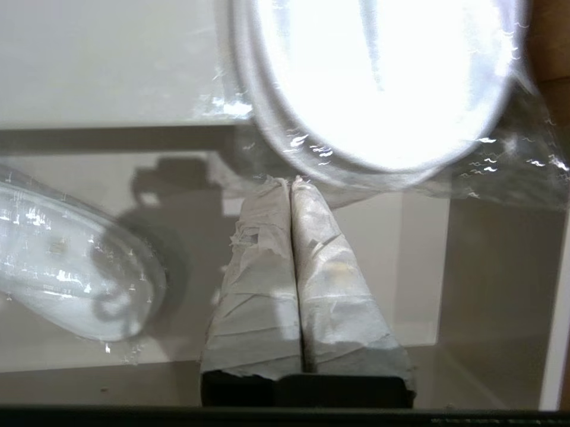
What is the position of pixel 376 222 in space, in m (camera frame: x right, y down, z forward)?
(0.093, 0.009, 0.402)

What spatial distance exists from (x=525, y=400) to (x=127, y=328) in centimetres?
35.9

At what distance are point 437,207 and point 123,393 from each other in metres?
0.373

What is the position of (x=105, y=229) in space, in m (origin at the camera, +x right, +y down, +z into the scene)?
(-0.173, 0.015, 0.353)

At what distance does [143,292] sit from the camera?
37.3 cm

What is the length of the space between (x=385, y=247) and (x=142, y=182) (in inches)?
10.06

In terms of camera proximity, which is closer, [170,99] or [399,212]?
[170,99]

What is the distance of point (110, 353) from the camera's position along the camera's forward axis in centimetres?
38.7

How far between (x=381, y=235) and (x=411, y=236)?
3.3 cm

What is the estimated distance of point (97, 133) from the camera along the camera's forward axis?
334 millimetres

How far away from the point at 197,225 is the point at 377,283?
20.3 centimetres

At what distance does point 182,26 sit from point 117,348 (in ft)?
1.136

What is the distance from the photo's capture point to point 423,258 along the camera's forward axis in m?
0.422

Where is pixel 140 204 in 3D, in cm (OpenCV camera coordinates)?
(-14.0, -0.8, 35.7)

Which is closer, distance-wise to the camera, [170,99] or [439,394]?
[170,99]

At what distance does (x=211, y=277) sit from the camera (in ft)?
1.264

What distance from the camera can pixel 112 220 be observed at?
0.355 metres

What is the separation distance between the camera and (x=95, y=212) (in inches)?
13.82

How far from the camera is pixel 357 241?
403mm

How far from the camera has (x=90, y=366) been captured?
38.6 cm
